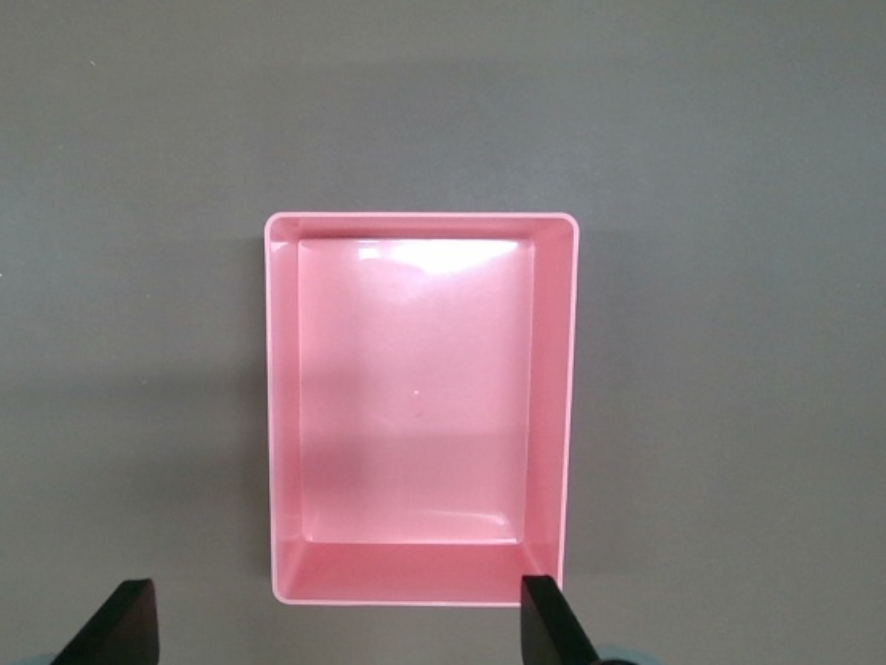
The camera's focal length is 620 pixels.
Suppose you drive the end effector forward by 30 inches. Would you still come up short of the pink bin located at (419, 329)? -> nope
Sighting down the gripper, is the pink bin located at (419, 329) within 2 inches of that line? -> nope
